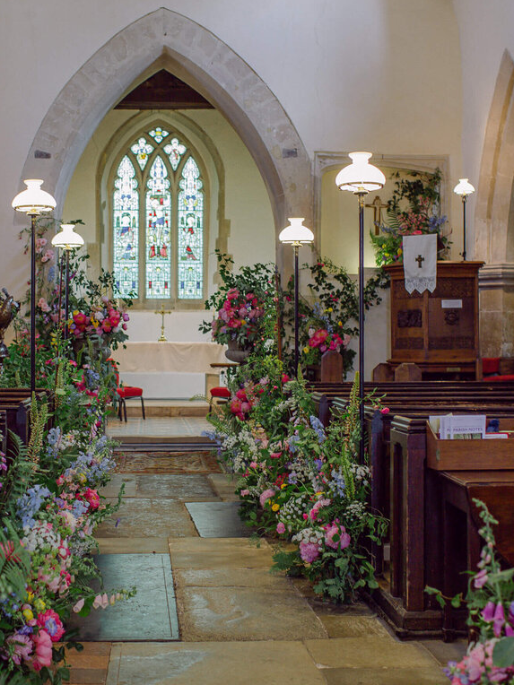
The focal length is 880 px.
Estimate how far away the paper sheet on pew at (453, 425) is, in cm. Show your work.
Edges: (428, 426), (486, 426)
Actual span ~ 19.5 cm
Span in pixels = 486 - 428 = 58 px
Distance = focal length * actual span / span in pixels = 880 * 19.5 / 58 = 295.9 cm
